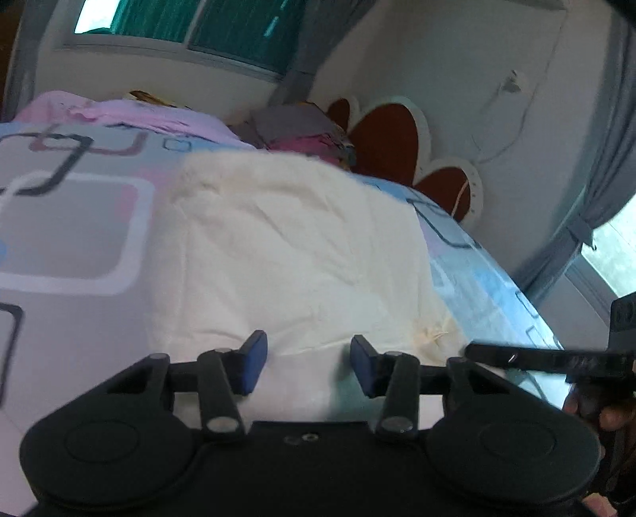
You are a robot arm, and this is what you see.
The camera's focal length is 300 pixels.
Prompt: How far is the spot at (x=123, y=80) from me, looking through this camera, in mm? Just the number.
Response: 1181

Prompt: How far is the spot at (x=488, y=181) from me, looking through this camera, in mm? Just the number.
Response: 1066

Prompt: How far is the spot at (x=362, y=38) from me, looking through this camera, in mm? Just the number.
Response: 1588

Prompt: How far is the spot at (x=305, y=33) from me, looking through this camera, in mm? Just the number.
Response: 1419

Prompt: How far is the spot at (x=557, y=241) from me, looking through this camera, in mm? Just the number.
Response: 776

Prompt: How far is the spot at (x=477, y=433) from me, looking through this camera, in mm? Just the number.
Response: 54

